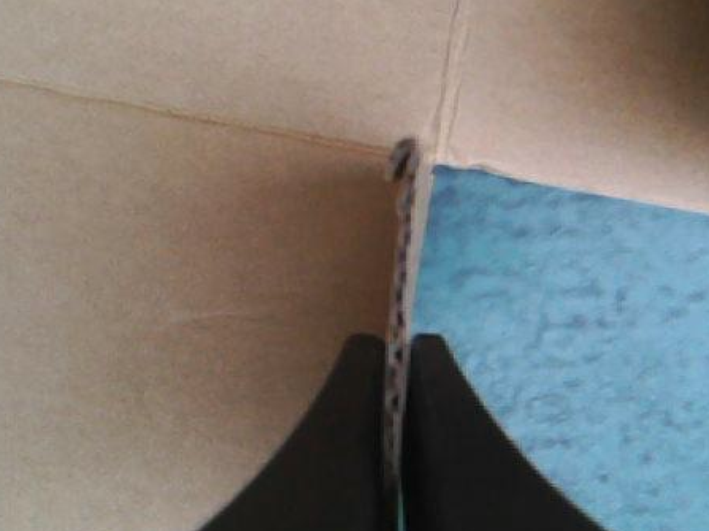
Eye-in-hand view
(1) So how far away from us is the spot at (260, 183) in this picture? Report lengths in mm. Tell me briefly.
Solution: Close to 176 mm.
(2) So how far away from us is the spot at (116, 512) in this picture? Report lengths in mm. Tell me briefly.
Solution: Close to 188 mm.
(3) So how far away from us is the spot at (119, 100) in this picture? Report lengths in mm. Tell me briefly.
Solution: Close to 172 mm.
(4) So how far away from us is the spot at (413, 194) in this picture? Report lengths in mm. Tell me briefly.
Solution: Close to 177 mm.
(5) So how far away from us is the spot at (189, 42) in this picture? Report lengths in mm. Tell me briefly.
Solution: Close to 170 mm.
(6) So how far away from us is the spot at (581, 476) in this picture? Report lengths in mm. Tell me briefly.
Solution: Close to 204 mm.
